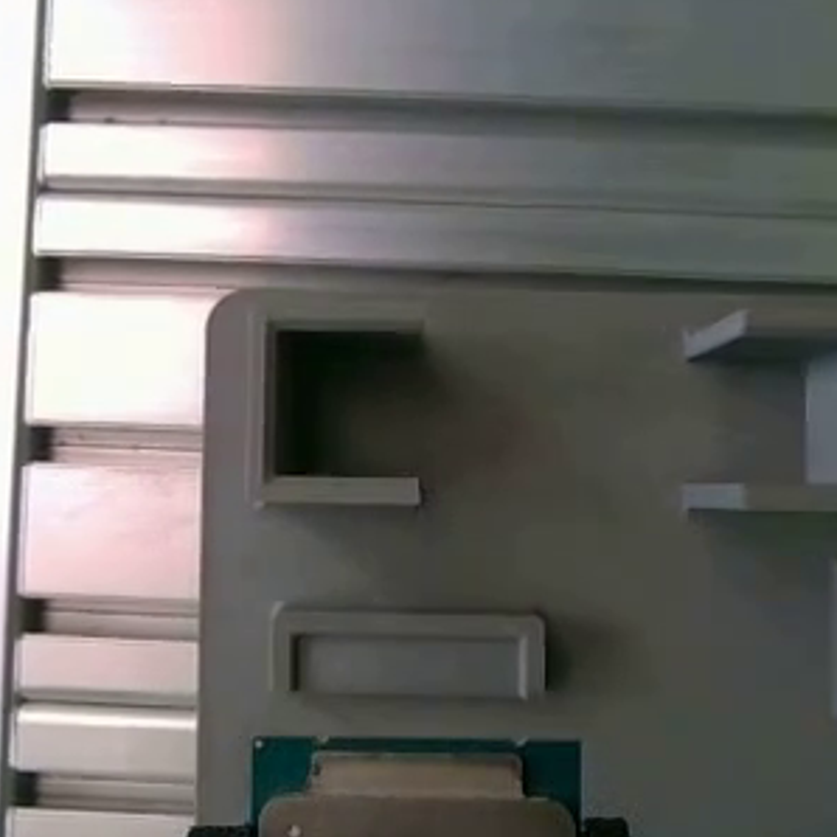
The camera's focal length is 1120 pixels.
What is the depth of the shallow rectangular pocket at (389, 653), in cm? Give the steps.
Physical size ≈ 5.7 cm
Edge pixels: (273, 651), (543, 656)
Apparent size = √((543 - 273)² + (656 - 651)²) = 270 px
Depth = focal length · physical size / apparent size = 1120 · 5.7 / 270 = 23.6 cm
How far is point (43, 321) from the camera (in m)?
0.261
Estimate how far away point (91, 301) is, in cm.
26.1
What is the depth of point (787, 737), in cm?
24.6
